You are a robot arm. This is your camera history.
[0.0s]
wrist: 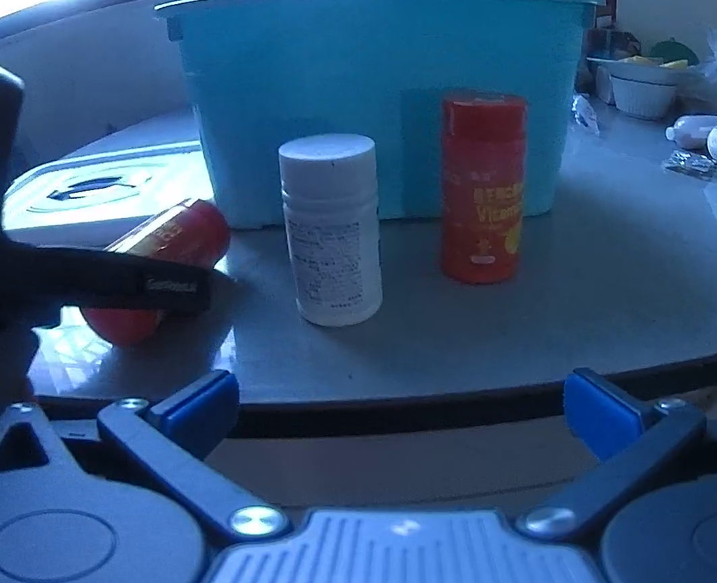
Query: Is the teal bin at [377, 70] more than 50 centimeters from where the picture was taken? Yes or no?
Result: no
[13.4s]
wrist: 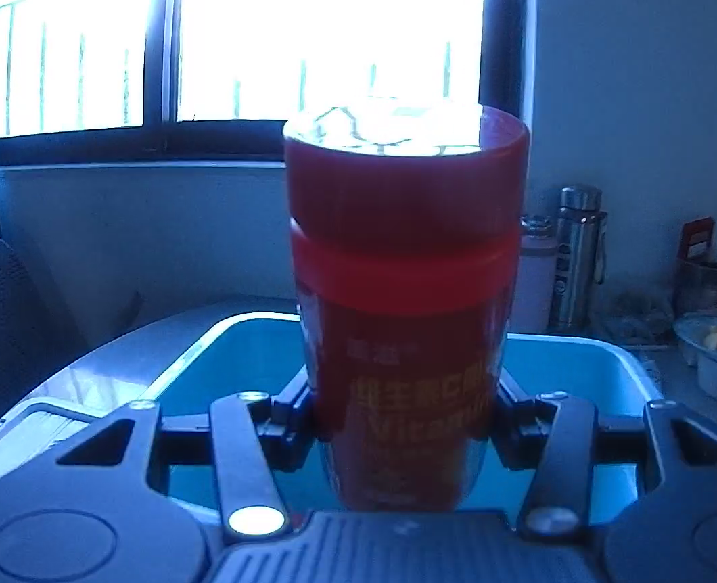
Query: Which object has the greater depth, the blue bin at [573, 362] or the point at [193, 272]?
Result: the point at [193, 272]
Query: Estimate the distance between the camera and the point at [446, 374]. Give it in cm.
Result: 8.7 centimeters
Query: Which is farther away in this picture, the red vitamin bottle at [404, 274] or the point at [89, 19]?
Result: the point at [89, 19]
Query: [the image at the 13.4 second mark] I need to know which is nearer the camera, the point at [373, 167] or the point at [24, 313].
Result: the point at [373, 167]
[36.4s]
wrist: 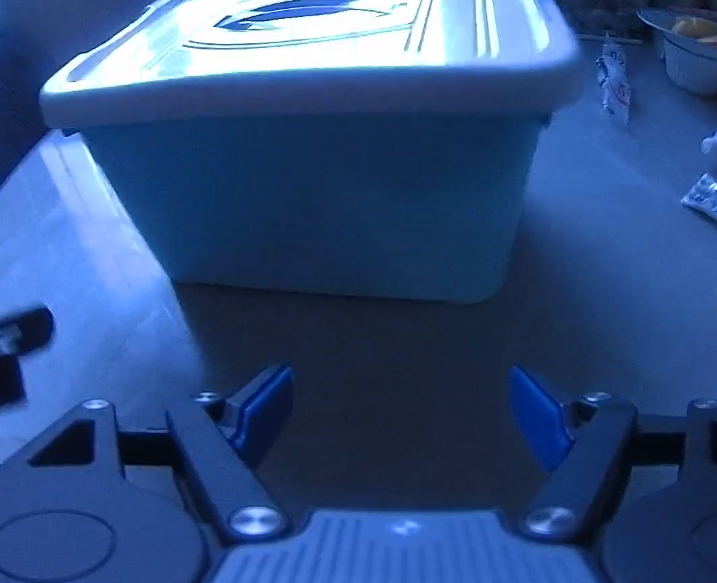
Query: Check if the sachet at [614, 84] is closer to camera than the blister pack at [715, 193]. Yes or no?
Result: no
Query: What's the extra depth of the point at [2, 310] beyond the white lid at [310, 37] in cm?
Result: 14.5 centimeters
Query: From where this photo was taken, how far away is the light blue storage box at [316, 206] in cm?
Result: 28.7 centimeters
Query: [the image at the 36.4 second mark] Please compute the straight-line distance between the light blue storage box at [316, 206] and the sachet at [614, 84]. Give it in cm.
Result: 42.7 centimeters
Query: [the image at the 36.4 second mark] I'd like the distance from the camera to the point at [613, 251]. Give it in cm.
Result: 36.1 centimeters
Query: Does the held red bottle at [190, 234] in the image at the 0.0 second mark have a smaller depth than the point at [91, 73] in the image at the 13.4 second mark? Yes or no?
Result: yes
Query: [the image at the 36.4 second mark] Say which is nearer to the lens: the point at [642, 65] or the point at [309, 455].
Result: the point at [309, 455]
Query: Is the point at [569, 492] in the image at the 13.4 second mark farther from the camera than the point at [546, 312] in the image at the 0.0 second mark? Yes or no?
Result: no
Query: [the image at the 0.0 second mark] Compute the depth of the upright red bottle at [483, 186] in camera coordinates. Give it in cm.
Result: 26.4 centimeters
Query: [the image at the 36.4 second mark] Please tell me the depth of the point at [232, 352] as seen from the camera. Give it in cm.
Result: 34.2 centimeters
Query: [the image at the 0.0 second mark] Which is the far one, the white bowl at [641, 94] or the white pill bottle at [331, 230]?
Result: the white bowl
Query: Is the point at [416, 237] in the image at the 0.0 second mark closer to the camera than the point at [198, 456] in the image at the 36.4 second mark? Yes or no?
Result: no
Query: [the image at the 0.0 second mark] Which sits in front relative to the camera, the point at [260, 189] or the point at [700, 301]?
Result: the point at [700, 301]
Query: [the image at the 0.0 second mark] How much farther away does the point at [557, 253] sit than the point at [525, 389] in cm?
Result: 10.2 centimeters
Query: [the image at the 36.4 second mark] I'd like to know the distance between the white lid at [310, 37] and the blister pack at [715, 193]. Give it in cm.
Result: 38.9 centimeters
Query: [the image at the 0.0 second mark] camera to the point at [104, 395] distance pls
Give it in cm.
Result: 23.0 centimeters
